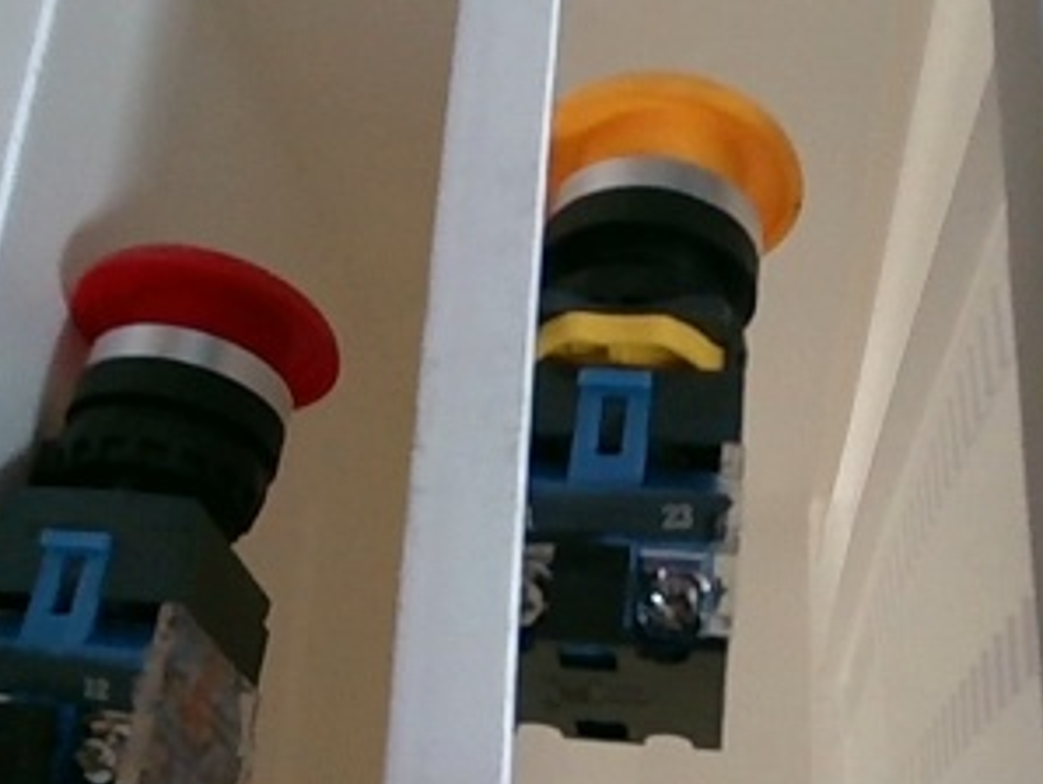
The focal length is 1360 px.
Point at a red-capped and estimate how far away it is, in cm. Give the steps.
Pixel: (176, 285)
Opposite edges: (84, 274), (338, 354)
Apparent size = sqrt((338 - 84)^2 + (354 - 274)^2) = 266 px
True size ≈ 3.5 cm
Distance from the camera = focal length * true size / apparent size = 1360 * 3.5 / 266 = 17.9 cm
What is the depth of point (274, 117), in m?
0.24
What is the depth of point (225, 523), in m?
0.18
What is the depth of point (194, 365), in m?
0.18
